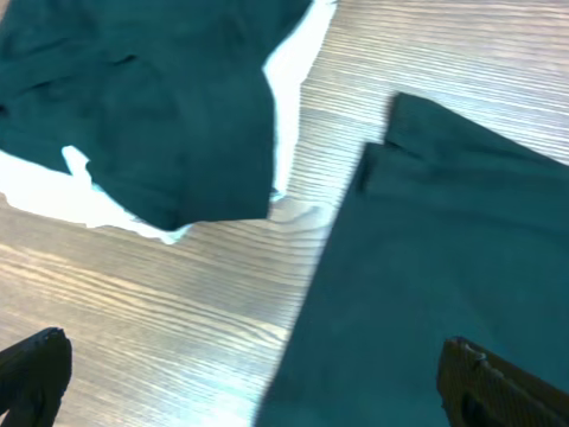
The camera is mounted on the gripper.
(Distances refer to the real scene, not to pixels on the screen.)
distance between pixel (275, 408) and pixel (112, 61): 33.8 cm
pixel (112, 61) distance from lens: 27.6 cm
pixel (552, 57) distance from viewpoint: 36.8 cm
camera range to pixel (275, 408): 37.2 cm
